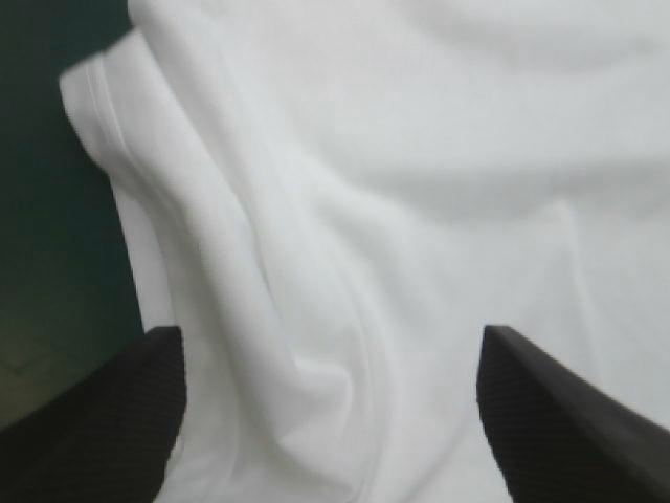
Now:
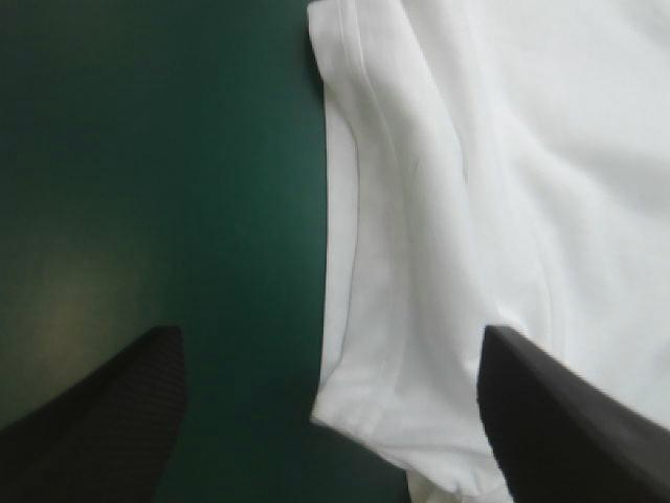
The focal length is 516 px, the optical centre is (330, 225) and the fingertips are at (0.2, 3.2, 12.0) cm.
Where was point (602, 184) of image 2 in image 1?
[408, 207]
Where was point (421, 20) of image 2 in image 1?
[178, 79]
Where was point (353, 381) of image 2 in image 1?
[188, 477]
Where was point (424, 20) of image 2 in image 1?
[181, 79]
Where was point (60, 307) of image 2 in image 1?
out of view
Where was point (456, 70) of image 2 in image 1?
[223, 130]
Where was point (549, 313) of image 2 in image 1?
[366, 356]
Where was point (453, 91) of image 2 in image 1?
[225, 152]
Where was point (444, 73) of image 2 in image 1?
[212, 133]
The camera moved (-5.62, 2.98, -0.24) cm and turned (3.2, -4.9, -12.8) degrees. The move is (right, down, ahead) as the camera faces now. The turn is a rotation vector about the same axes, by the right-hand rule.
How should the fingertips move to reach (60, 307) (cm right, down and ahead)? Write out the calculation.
In image 1: out of view, so can't triangulate
Estimated depth ≈ 19.8 cm
Right of the camera ≈ -10.2 cm
Down from the camera ≈ 3.1 cm
Offset = (right, down, depth) - fingertips = (-10.2, 3.1, 19.8) - (0.2, 3.2, 12.0) = (-10.4, -0.1, 7.8) cm
Between the fingers? no
